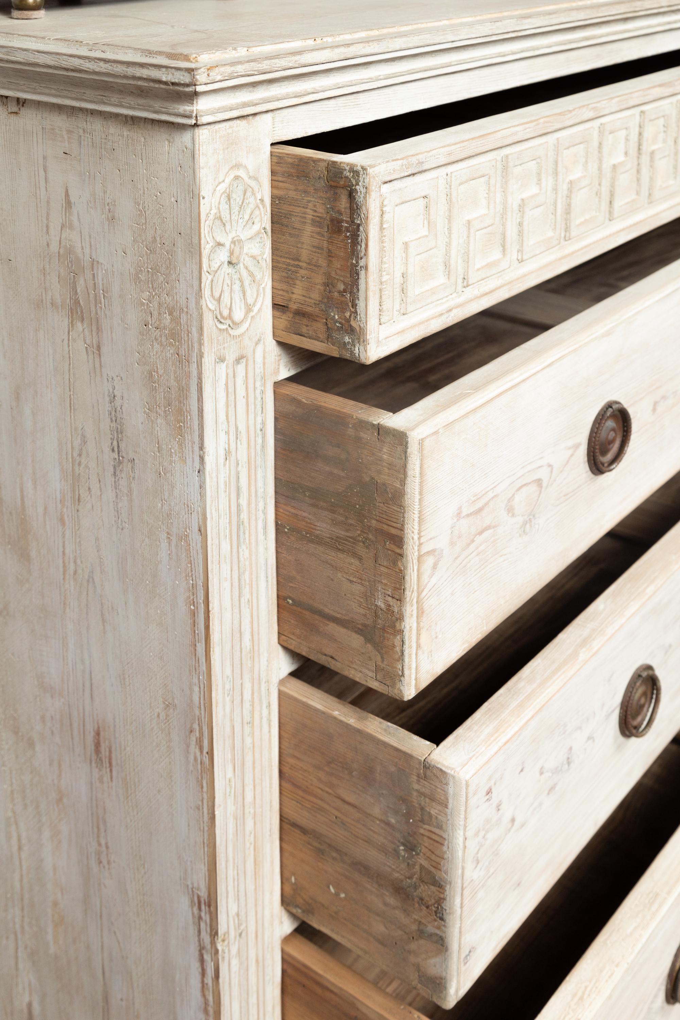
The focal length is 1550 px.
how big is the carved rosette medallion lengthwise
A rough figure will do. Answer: 84 millimetres
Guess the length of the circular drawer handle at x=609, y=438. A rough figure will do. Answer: 48 millimetres
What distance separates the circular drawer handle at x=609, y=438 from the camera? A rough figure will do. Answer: 995 millimetres
